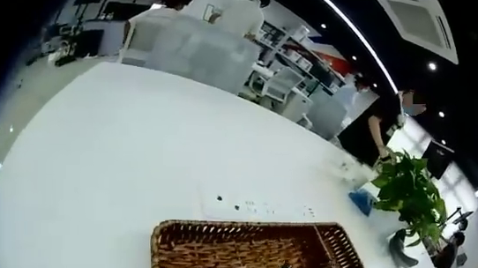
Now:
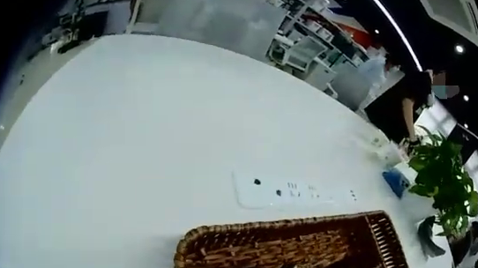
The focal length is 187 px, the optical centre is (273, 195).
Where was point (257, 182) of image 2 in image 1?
[219, 198]
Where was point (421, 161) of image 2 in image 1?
[385, 178]
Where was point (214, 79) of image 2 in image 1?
[192, 113]
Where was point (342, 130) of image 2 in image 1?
[308, 157]
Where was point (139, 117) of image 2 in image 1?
[130, 143]
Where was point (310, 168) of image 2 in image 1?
[269, 189]
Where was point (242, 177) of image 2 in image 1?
[207, 193]
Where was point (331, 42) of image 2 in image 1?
[309, 72]
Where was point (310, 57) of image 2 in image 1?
[289, 88]
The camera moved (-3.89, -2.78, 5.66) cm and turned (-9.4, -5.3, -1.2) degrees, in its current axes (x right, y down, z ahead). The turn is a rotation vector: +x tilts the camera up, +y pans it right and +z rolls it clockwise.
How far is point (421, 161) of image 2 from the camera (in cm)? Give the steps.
Same point in image 1: (385, 178)
Lens distortion: too large to triangulate
Depth by eye: about 43.8 cm
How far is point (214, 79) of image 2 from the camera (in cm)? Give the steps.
Same point in image 1: (192, 113)
Lens distortion: too large to triangulate
Depth by eye: about 33.7 cm
